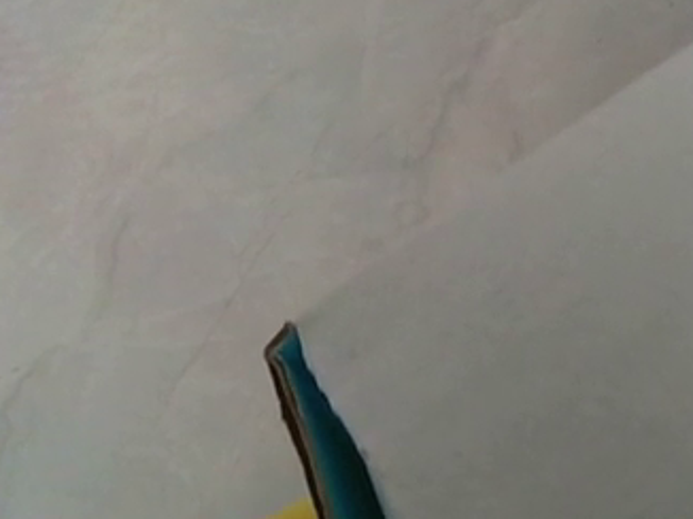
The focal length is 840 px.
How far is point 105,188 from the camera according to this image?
0.31 m

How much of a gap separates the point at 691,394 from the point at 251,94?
0.27 metres

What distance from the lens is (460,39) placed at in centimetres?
27.6

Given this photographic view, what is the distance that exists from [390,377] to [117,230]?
25.5 cm

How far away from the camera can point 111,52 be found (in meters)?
0.36

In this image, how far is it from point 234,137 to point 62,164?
0.254 feet

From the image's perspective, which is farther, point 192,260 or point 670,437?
point 192,260

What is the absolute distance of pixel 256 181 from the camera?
281 millimetres

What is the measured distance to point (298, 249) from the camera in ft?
0.84

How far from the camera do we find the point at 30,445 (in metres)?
0.26

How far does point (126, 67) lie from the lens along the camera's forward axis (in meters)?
0.35

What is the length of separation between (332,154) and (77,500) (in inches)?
4.95

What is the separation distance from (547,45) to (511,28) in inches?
0.63

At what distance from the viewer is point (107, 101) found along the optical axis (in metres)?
0.34

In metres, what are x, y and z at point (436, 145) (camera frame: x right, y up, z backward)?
(0.028, 0.035, -0.255)

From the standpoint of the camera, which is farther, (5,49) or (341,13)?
(5,49)

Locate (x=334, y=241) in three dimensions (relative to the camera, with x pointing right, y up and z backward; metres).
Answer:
(-0.003, 0.006, -0.253)

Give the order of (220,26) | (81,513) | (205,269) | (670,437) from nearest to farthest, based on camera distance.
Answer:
(670,437), (81,513), (205,269), (220,26)

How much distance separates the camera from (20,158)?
347 mm

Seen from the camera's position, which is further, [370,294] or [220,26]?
[220,26]

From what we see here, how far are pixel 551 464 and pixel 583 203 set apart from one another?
0.061 feet

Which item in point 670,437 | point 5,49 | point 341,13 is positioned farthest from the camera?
point 5,49

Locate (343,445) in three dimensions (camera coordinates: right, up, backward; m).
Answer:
(0.000, -0.013, -0.058)
